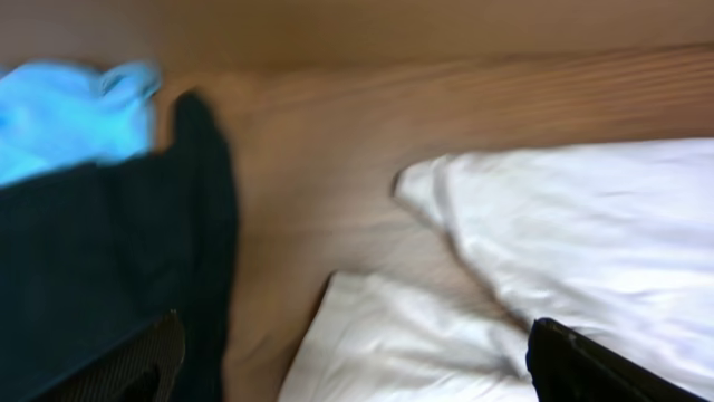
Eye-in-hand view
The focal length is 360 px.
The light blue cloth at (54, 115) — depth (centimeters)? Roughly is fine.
It's 31 cm away.
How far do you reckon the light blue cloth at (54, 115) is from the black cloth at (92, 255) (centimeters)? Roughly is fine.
~12 cm
